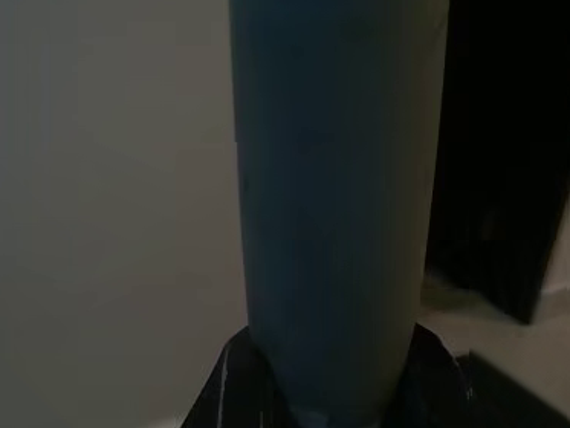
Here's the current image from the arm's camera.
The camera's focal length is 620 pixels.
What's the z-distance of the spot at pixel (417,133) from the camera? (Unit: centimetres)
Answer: 6.9cm or so.
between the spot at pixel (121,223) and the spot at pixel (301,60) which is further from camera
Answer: The spot at pixel (121,223) is the farther one.
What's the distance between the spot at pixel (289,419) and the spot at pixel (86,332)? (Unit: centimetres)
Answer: It comes to 72.4cm.
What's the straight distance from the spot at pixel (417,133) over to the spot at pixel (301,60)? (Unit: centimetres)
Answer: Estimated: 1.6cm.
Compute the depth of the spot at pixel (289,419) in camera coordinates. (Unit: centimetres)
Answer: The depth is 8.2cm.
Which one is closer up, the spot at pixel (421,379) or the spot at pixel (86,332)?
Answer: The nearer one is the spot at pixel (421,379).
